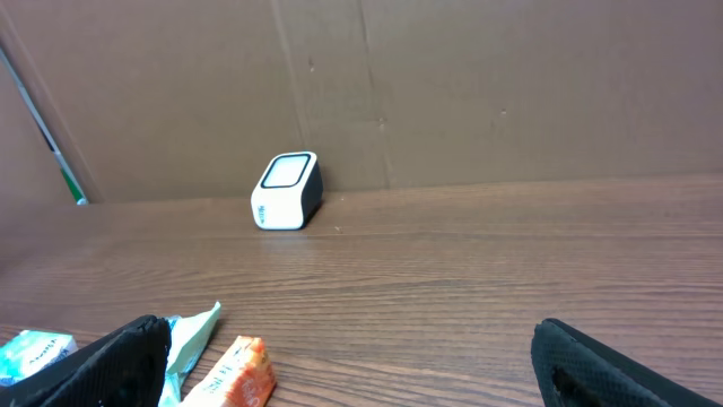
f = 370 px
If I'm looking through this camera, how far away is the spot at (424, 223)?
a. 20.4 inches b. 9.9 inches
a. 20.4 inches
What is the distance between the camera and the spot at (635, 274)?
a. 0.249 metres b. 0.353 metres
b. 0.353 metres
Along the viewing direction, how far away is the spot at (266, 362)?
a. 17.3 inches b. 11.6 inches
b. 11.6 inches
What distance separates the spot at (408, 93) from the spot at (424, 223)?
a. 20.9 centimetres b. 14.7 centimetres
a. 20.9 centimetres
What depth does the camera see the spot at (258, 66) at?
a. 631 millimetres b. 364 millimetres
a. 631 millimetres
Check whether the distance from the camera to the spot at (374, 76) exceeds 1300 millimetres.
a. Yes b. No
b. No
